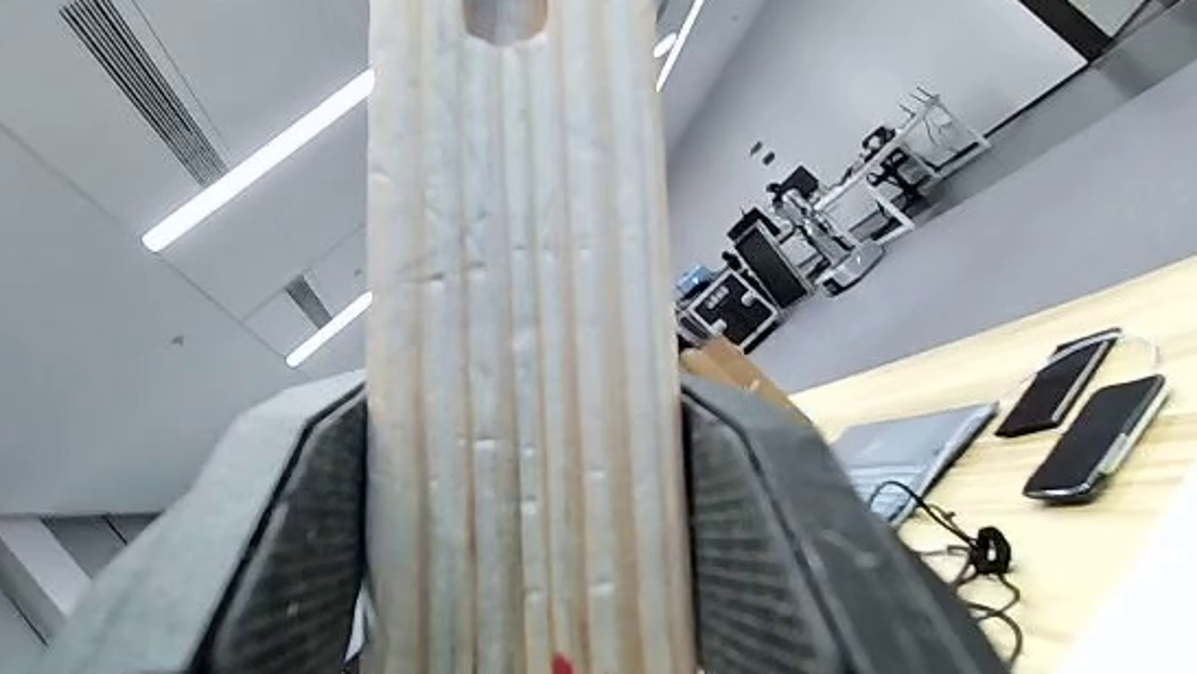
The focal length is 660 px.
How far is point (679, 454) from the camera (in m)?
0.080
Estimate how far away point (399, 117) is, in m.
0.087
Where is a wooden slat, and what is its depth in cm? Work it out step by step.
Pixel: (526, 497)
Edges: (370, 354), (672, 354)
Size in the image = 672 - 370 = 302 px
Physical size ≈ 3.7 cm
Distance = focal length · physical size / size in the image = 660 · 3.7 / 302 = 8.1 cm
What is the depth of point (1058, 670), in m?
0.479
